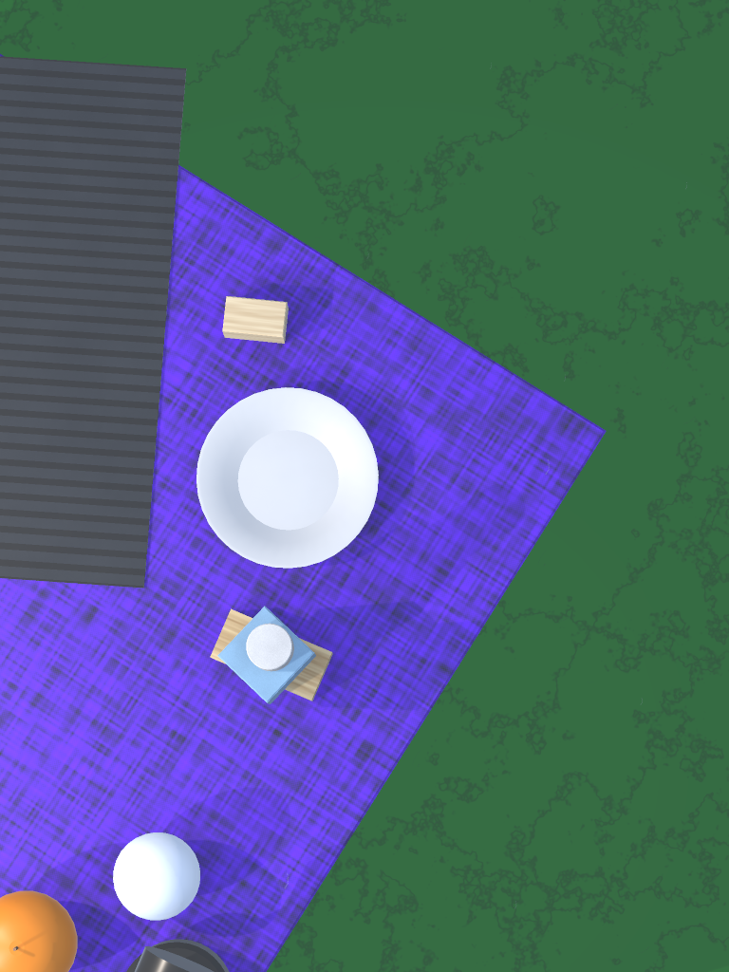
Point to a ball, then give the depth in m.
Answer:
(157, 876), 1.646 m

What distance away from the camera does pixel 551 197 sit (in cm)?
264.3

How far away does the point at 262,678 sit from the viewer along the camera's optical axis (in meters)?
1.649

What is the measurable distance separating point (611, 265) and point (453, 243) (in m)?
0.193

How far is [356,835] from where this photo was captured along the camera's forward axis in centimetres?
255.2

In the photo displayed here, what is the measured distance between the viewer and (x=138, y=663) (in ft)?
5.682

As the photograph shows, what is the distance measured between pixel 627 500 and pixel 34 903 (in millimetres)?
1140

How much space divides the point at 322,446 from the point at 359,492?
4.9cm

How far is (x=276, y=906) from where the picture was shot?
5.606 feet

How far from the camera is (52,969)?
164.3 centimetres

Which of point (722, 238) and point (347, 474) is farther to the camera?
point (722, 238)

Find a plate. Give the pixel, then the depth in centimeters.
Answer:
[287, 477], 174.5 centimeters

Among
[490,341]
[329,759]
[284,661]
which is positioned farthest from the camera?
[490,341]

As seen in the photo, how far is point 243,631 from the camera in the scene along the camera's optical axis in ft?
5.425

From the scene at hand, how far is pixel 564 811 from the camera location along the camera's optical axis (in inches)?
100.56

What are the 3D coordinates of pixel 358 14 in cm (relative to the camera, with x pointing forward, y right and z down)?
(267.2, -0.8, -57.7)

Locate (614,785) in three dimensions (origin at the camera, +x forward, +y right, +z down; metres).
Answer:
(2.557, 0.293, 0.351)

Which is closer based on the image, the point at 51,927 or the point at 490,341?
the point at 51,927

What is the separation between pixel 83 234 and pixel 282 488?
264 mm
